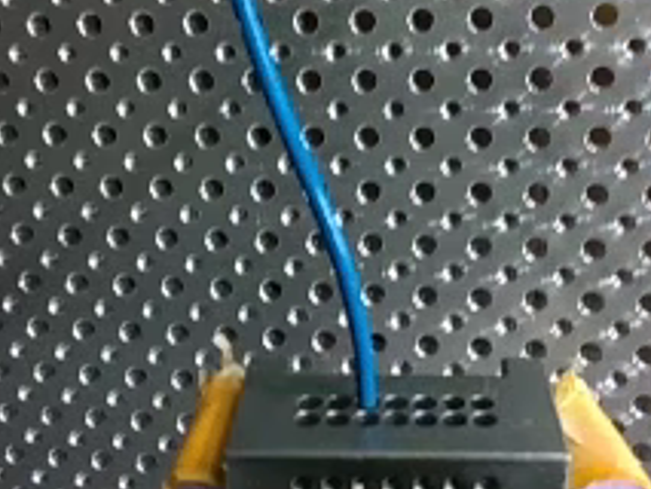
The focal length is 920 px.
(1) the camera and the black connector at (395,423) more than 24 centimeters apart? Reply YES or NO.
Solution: NO.
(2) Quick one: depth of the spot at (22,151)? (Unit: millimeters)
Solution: 361 millimeters.
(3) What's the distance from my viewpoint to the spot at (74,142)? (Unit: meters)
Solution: 0.355 meters.
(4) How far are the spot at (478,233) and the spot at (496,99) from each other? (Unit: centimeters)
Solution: 4.8 centimeters.
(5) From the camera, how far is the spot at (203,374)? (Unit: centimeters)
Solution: 37.1 centimeters.
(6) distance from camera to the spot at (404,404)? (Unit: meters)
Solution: 0.118 meters.
